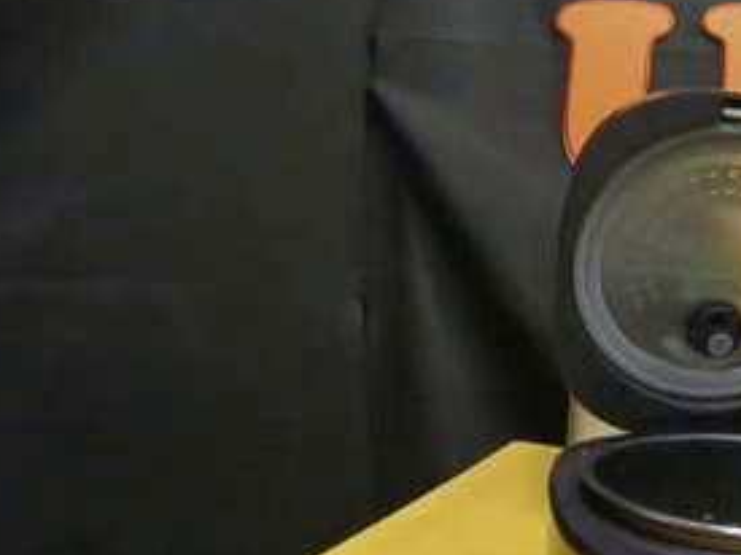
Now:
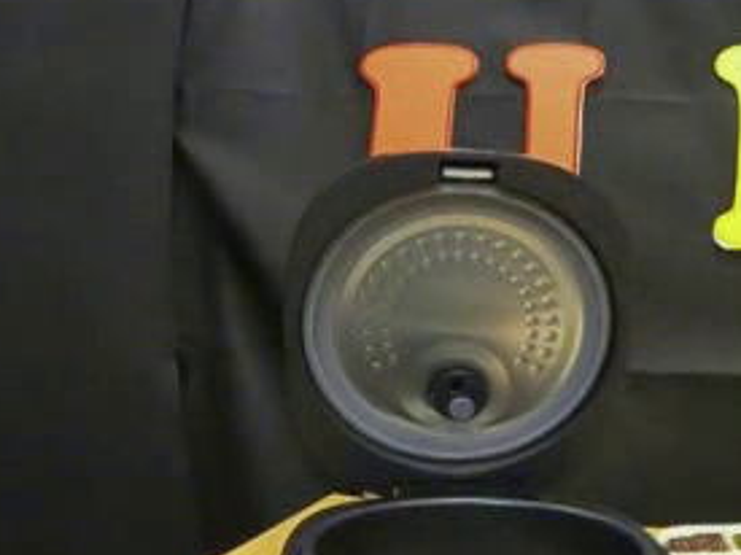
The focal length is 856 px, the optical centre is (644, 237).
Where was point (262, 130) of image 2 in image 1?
[457, 79]
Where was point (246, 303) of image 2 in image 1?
[436, 251]
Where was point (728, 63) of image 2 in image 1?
out of view
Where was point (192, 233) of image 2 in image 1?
[382, 180]
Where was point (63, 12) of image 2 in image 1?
out of view
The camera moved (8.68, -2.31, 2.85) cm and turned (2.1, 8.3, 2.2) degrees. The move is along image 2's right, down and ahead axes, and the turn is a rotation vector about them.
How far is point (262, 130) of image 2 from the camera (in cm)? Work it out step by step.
In image 1: (457, 79)
Lens distortion: too large to triangulate
Estimated depth ≈ 103.1 cm
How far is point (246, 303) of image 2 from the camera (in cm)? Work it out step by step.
In image 1: (436, 251)
Lens distortion: too large to triangulate
Estimated depth ≈ 103.0 cm
